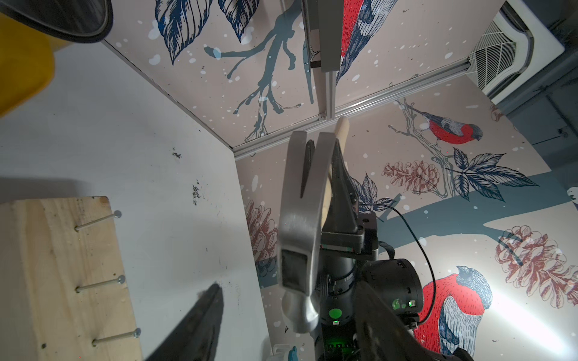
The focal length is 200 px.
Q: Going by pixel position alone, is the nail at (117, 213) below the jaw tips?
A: no
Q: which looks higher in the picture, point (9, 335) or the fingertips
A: the fingertips
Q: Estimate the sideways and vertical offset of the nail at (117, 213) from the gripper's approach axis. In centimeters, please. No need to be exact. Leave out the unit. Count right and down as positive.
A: [-16, 3]
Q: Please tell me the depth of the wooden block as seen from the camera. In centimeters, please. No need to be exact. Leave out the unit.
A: 18
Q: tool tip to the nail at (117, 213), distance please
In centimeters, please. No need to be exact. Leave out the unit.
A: 19
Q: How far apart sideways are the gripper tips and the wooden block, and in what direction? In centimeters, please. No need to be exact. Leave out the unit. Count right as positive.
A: -20
